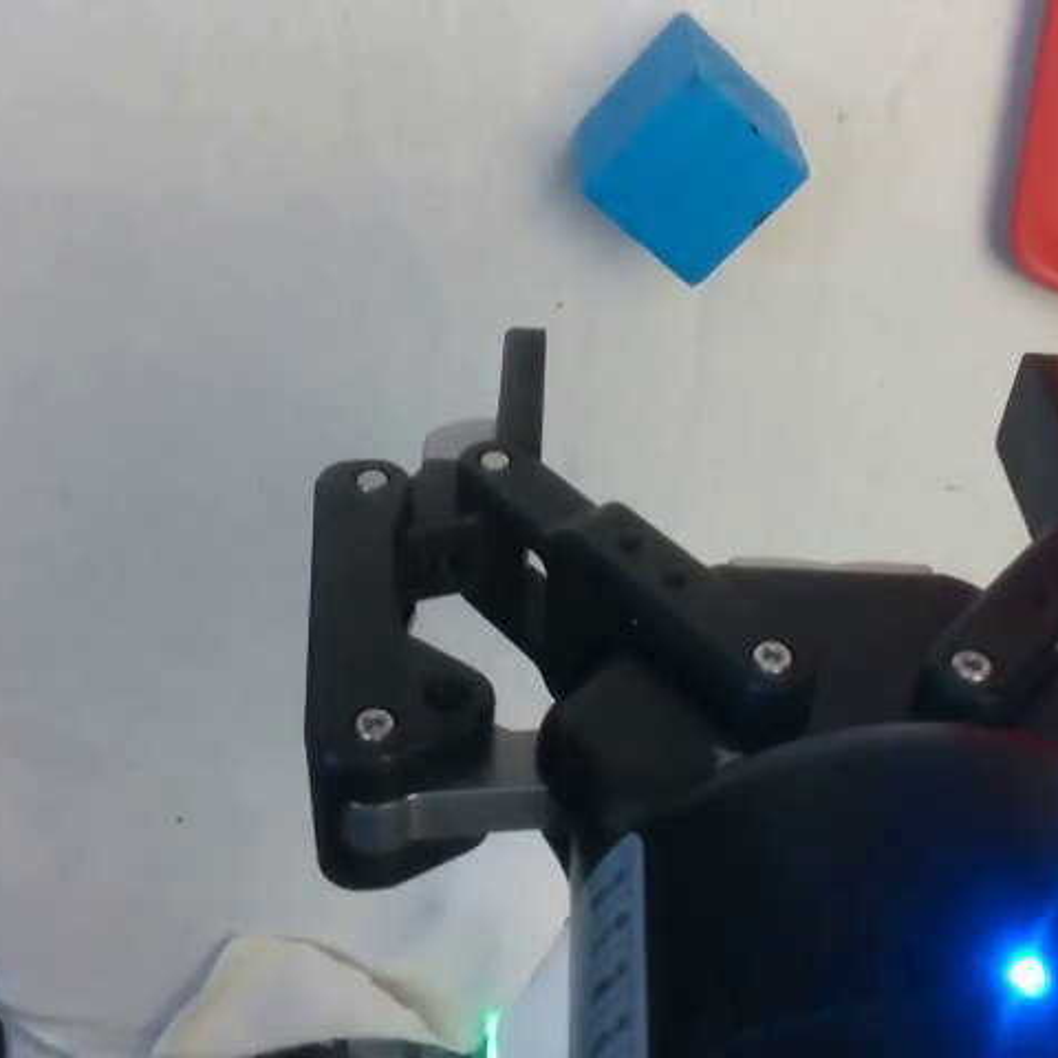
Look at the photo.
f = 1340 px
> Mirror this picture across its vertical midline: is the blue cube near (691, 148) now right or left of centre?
Left.
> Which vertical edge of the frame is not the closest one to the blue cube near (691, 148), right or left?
Left.
